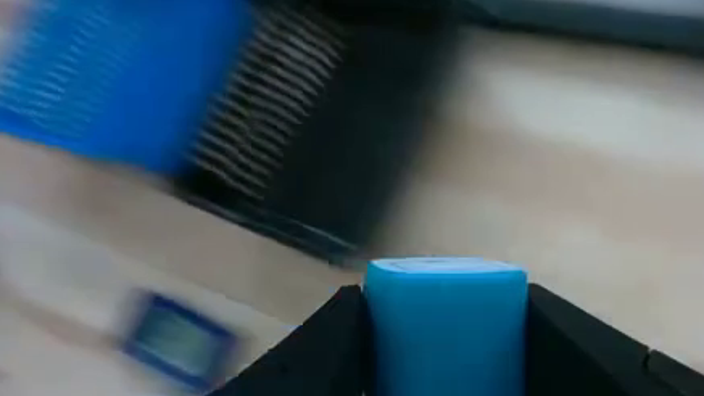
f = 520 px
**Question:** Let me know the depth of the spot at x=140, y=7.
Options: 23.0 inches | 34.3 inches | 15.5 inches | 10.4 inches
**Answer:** 15.5 inches

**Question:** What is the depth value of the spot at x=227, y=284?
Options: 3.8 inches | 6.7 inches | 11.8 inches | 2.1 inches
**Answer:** 11.8 inches

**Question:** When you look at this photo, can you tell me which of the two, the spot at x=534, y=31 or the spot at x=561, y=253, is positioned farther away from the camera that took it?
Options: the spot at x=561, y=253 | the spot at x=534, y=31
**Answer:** the spot at x=534, y=31

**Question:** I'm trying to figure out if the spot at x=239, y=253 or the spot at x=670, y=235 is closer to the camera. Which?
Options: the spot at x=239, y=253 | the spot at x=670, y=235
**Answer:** the spot at x=670, y=235

